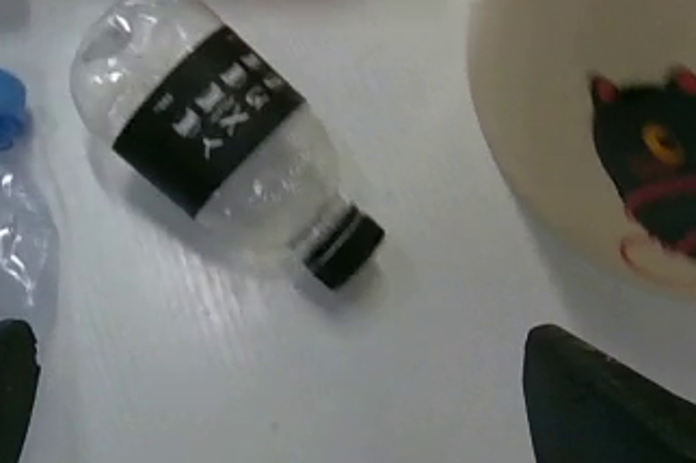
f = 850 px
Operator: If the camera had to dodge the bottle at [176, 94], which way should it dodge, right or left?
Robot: right
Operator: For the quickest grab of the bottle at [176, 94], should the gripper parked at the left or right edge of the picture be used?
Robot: left
